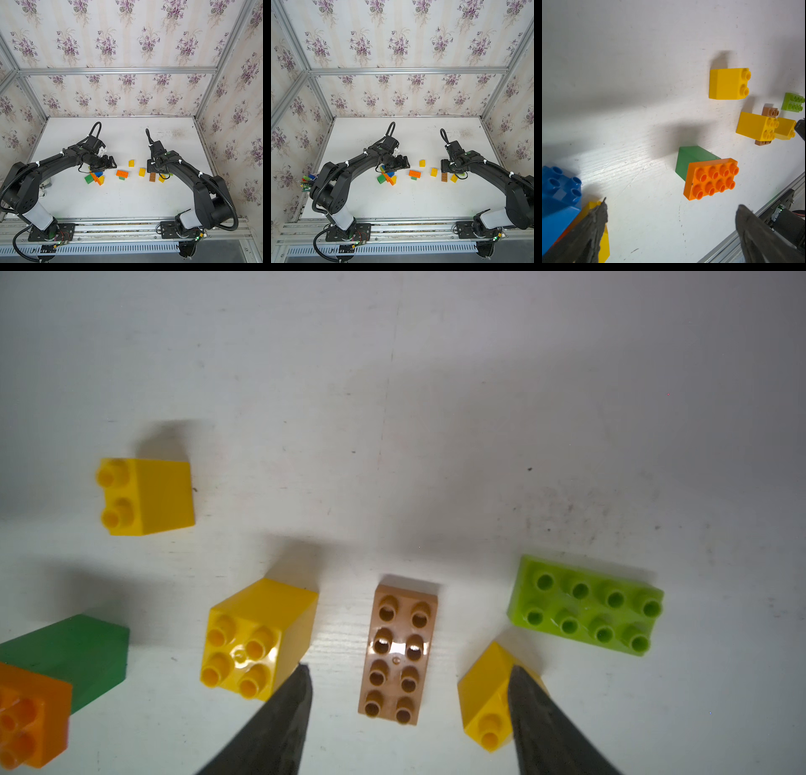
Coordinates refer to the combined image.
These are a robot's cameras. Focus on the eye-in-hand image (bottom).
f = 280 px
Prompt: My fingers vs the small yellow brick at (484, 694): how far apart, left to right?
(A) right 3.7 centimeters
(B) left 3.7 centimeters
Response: (A) right 3.7 centimeters

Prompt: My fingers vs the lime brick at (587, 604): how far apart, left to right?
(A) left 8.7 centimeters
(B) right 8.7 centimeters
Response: (B) right 8.7 centimeters

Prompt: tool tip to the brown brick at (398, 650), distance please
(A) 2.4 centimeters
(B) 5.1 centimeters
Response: (B) 5.1 centimeters

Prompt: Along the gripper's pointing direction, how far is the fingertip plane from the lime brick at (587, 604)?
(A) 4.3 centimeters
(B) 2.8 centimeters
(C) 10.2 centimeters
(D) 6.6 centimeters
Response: (A) 4.3 centimeters

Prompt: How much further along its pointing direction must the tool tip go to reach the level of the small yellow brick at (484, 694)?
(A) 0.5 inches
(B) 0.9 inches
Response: (B) 0.9 inches

